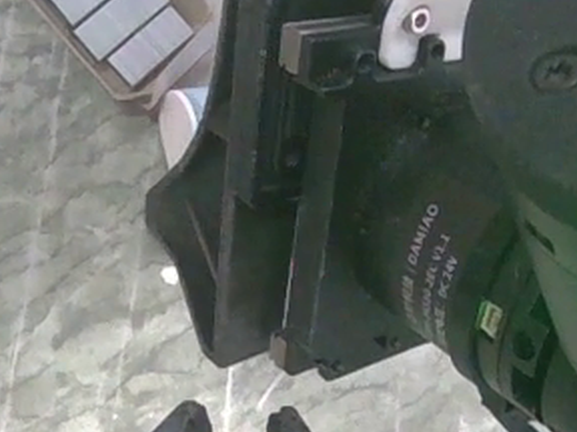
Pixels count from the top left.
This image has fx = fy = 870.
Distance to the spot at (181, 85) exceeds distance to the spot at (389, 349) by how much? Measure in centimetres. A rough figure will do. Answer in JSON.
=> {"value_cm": 8}
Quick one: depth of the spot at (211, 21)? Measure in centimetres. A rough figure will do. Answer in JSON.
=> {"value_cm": 31}
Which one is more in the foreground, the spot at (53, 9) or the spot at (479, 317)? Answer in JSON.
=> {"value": "spot at (479, 317)"}
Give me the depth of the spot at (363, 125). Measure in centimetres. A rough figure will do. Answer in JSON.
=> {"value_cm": 18}
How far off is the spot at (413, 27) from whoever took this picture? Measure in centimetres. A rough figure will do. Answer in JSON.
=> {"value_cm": 18}
